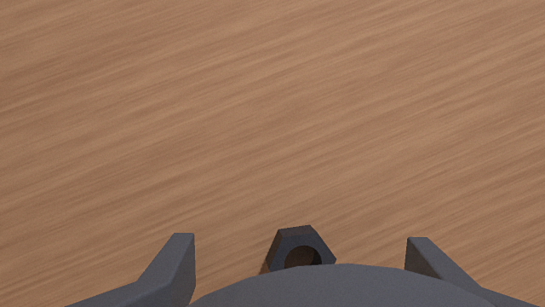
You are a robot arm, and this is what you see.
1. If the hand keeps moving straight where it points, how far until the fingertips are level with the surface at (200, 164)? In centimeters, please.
0.8 centimeters
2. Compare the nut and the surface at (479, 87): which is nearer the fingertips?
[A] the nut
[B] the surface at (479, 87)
[A] the nut
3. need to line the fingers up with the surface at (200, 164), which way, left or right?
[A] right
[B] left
[B] left
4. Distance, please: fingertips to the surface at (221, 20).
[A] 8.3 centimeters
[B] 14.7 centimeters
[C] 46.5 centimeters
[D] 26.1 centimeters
[A] 8.3 centimeters
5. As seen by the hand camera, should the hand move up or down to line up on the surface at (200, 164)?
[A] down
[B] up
[B] up
